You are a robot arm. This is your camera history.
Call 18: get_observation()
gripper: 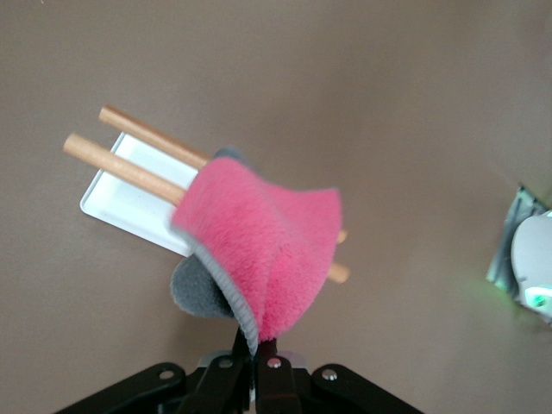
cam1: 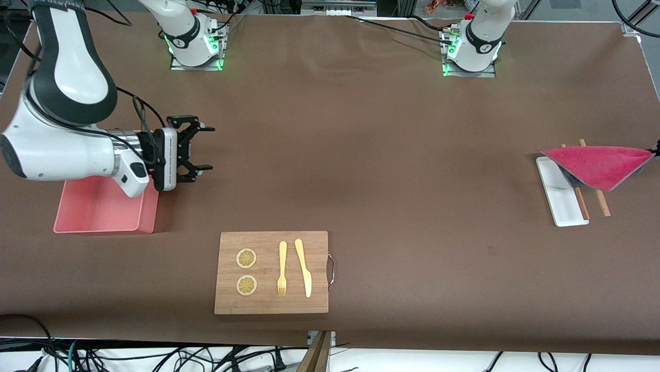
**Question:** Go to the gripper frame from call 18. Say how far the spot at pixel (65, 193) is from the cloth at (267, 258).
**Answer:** Around 28.6 centimeters

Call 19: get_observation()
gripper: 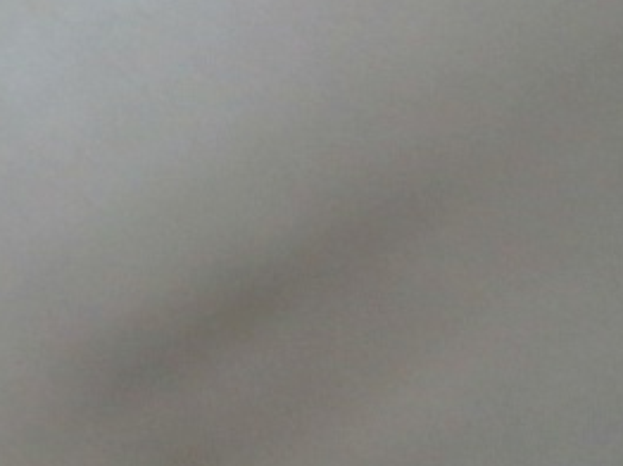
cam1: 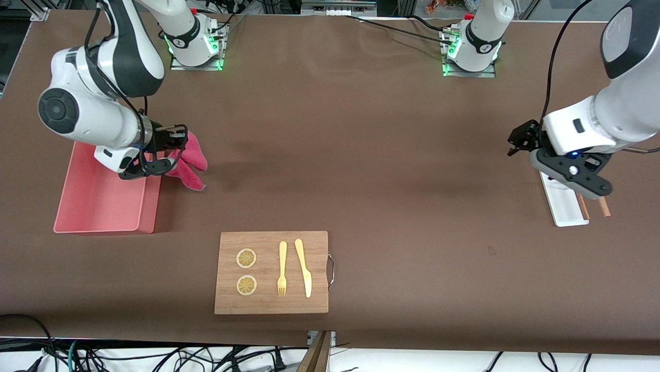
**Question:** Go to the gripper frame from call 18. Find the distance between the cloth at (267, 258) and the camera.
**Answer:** Around 14.0 centimeters

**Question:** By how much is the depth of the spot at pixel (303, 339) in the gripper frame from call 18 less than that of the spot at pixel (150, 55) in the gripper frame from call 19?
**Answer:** 13.0 centimeters

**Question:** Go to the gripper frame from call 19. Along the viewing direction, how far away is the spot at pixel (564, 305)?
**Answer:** Around 60.7 centimeters

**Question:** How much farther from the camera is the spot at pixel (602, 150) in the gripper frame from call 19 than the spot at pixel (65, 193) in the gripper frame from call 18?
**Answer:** 26.1 centimeters

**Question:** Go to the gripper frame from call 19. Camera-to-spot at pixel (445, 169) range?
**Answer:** Around 57.7 centimeters

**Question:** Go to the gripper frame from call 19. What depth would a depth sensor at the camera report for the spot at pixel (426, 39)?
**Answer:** Around 56.0 centimeters

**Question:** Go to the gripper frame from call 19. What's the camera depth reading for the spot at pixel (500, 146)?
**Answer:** Around 58.1 centimeters

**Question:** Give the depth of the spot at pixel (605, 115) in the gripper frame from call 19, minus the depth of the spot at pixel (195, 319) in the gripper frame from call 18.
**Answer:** 23.0 centimeters

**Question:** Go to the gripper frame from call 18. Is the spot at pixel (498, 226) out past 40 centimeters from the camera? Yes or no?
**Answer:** Yes

